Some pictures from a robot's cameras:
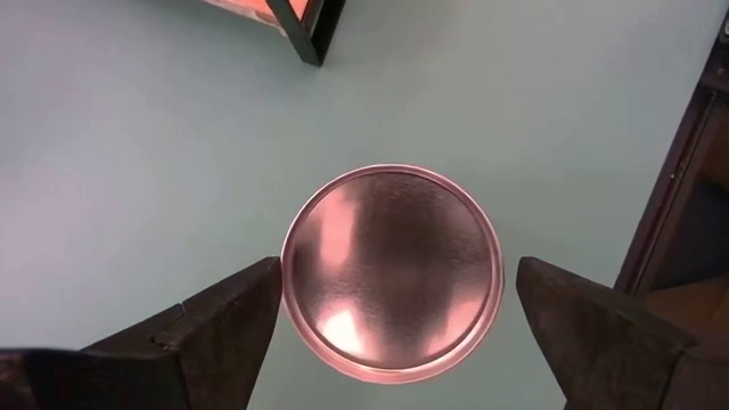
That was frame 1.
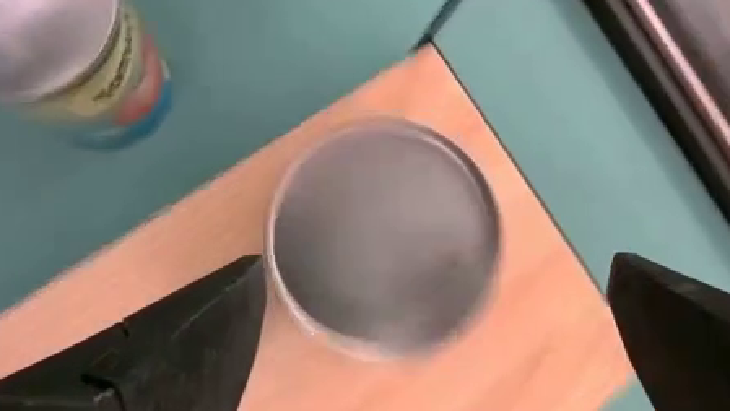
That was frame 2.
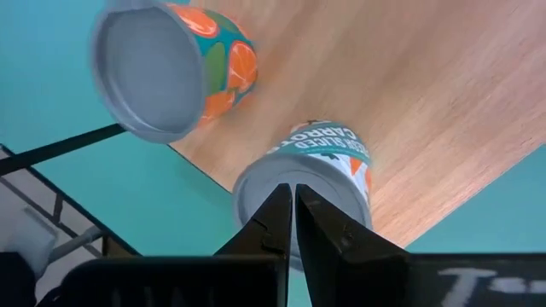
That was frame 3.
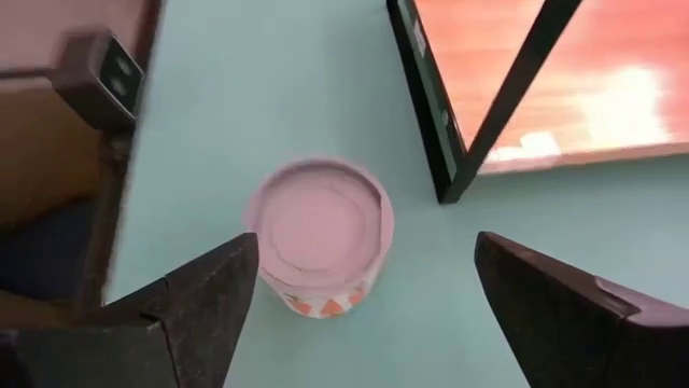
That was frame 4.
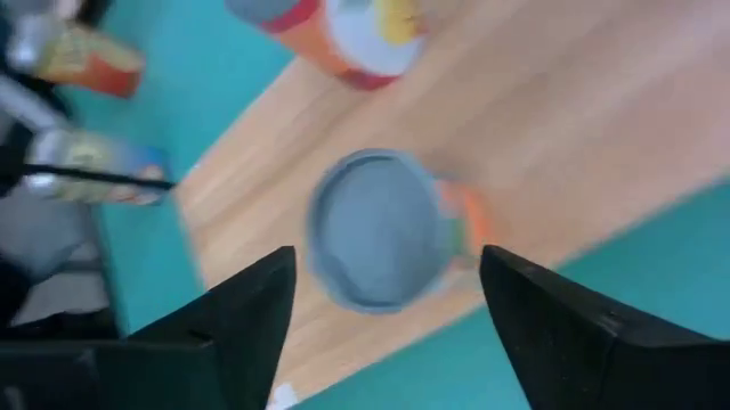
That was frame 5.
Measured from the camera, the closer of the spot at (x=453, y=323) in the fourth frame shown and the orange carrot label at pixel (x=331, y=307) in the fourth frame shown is the orange carrot label at pixel (x=331, y=307) in the fourth frame shown.
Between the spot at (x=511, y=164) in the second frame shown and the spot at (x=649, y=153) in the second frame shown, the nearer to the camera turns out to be the spot at (x=511, y=164) in the second frame shown.
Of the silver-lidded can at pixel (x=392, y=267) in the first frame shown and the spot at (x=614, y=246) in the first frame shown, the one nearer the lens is the silver-lidded can at pixel (x=392, y=267) in the first frame shown.
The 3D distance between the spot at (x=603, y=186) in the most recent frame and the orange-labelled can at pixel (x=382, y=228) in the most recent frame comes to 0.095 m.
